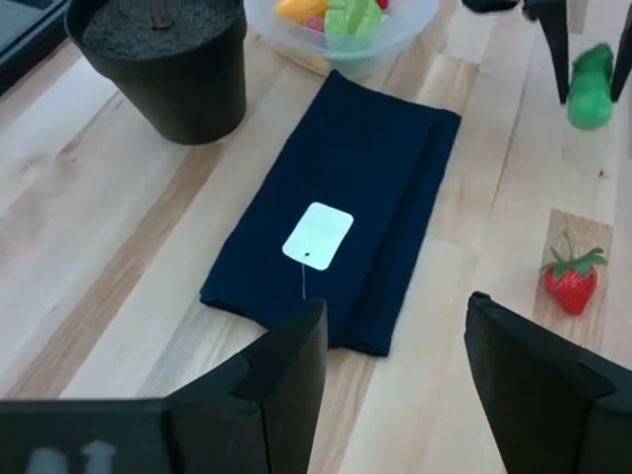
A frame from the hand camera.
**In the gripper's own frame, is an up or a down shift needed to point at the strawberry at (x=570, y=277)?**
down

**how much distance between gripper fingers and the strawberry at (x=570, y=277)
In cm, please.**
20.4

